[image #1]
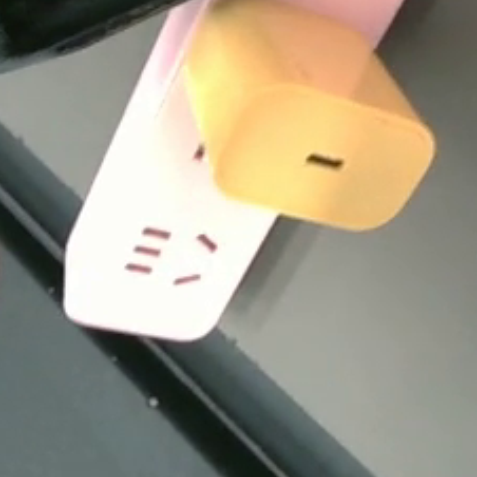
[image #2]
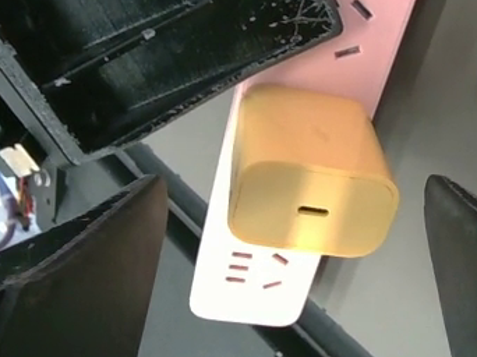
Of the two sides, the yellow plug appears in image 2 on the right.
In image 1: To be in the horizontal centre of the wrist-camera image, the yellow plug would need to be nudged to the left.
